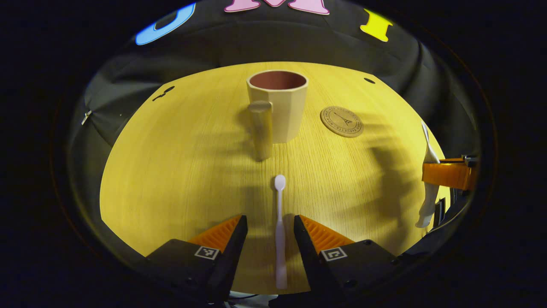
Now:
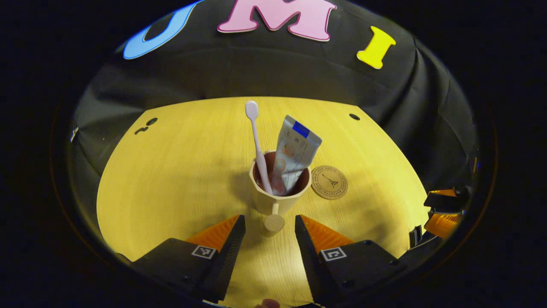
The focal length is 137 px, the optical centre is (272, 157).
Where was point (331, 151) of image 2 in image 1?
[345, 98]
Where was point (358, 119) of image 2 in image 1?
[373, 82]
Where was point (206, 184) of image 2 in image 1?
[215, 122]
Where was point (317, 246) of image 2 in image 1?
on the gripper
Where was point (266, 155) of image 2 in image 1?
[267, 75]
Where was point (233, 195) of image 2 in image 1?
[239, 128]
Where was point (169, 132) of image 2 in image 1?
[185, 94]
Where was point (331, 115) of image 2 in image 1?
[345, 76]
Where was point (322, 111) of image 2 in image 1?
[334, 72]
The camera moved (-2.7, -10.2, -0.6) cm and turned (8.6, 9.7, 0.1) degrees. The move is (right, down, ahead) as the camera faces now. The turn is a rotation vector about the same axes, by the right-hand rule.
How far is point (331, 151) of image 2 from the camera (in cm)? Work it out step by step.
In image 1: (345, 98)
Lens distortion: too large to triangulate
Depth ≈ 34.2 cm
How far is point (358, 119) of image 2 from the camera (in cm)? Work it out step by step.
In image 1: (373, 82)
Lens distortion: too large to triangulate
Depth ≈ 50.5 cm
